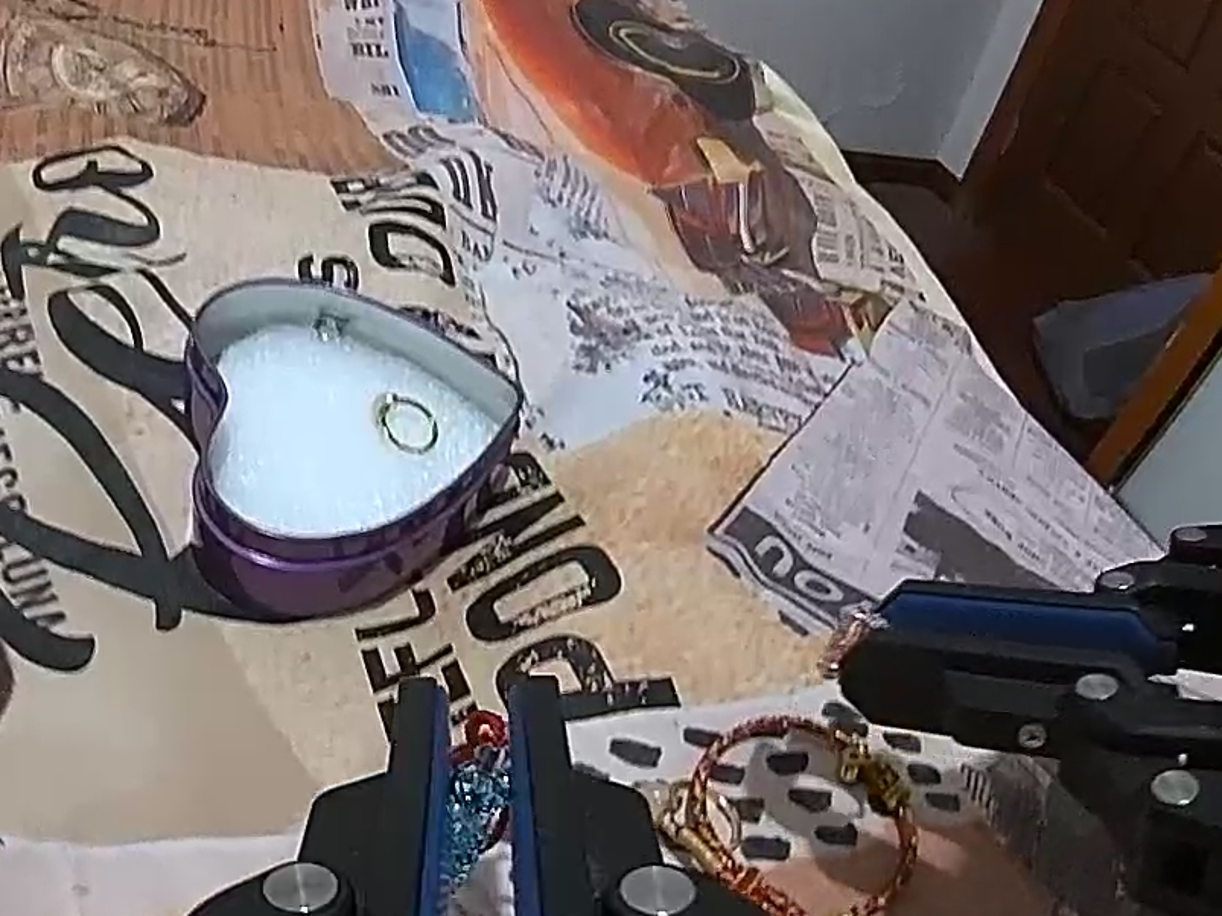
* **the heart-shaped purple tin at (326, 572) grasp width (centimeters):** 8.9
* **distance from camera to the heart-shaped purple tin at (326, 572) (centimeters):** 24.0
